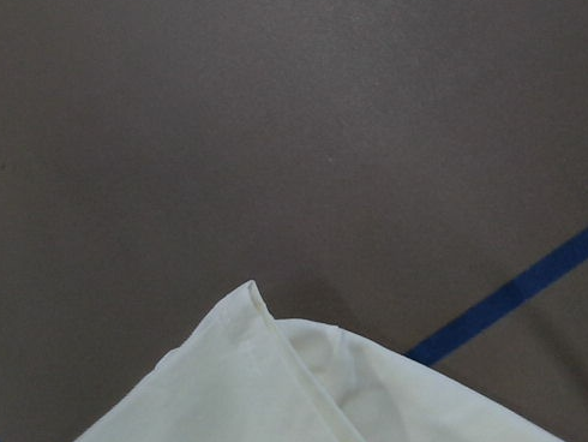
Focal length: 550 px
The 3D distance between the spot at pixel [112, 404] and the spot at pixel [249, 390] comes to 87 mm.
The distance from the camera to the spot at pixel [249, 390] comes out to 194 mm.
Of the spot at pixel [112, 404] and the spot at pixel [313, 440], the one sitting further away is the spot at pixel [112, 404].
